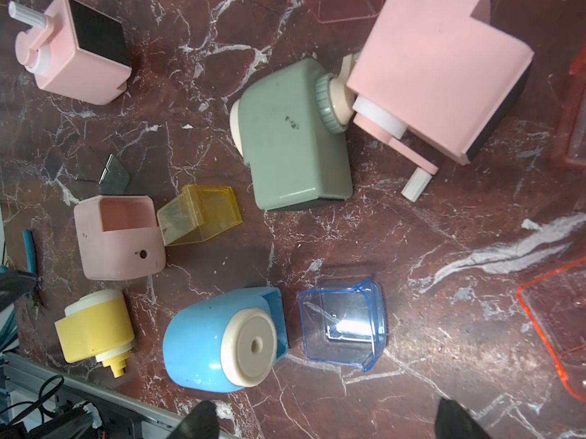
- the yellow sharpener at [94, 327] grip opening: 3 inches
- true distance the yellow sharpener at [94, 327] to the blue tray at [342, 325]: 11 inches
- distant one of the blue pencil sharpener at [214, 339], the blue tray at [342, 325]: the blue tray
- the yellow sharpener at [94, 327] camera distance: 13 inches
